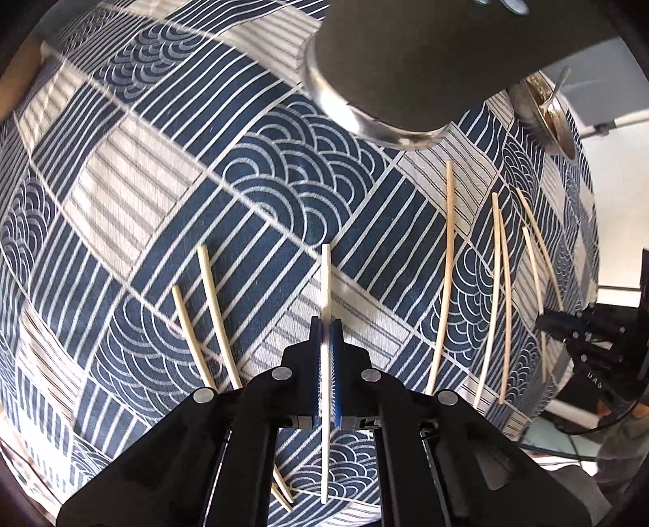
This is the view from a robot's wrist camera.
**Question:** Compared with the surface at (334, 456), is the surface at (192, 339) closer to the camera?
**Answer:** Yes.

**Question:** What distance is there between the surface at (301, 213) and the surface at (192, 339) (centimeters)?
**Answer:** 8.5 cm.

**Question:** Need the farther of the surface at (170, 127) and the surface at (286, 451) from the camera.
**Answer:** The surface at (286, 451).

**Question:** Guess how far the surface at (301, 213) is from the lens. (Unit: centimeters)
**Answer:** 12.4 cm.

